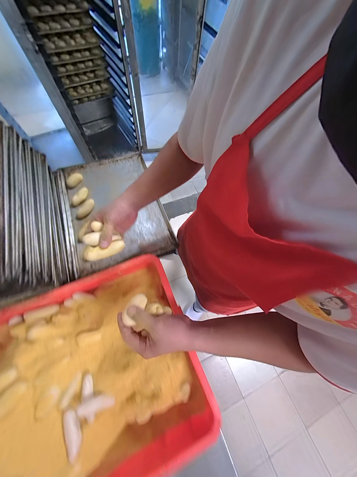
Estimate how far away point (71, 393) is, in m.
0.35
